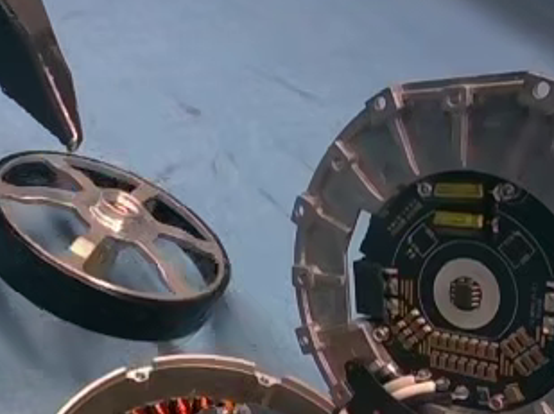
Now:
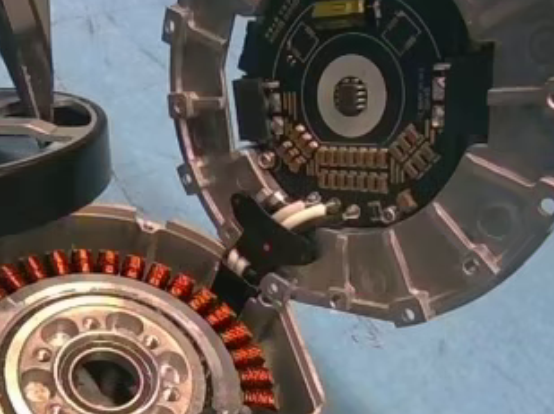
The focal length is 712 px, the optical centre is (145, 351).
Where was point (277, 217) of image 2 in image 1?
[387, 387]
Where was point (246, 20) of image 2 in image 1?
[370, 214]
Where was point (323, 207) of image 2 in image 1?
[433, 384]
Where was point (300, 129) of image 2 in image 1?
[415, 313]
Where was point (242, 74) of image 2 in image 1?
[363, 256]
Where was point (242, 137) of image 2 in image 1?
[359, 310]
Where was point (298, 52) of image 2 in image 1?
[418, 248]
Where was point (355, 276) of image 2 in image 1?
out of view
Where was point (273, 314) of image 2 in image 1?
out of view
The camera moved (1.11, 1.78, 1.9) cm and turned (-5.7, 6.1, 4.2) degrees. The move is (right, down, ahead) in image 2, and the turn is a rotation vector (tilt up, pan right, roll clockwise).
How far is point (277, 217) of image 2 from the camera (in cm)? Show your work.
In image 1: (387, 387)
Lens distortion: small
Corrected for the turn = (387, 387) rotated by (5.7, -6.1, -4.2) degrees = (305, 301)
Shift in y = 301 - 217 = 84 px
Pixels from centre = 301 - 351 = -50 px
Depth = (focal length · move down - pixels from centre · move ahead) / shift = (712 · 1.78 - (-50) · 1.9) / 84 = (1267.36 - (-95)) / 84 = 1362.36 / 84 = 16.2 cm
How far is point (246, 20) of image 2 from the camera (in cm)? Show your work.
In image 1: (370, 214)
Lens distortion: small
Corrected for the turn = (370, 214) rotated by (5.7, -6.1, -4.2) degrees = (281, 130)
Shift in y = 130 - 20 = 110 px
Pixels from centre = 130 - 351 = -221 px
Depth = (focal length · move down - pixels from centre · move ahead) / shift = (712 · 1.78 - (-221) · 1.9) / 110 = (1267.36 - (-419.9)) / 110 = 1687.26 / 110 = 15.3 cm
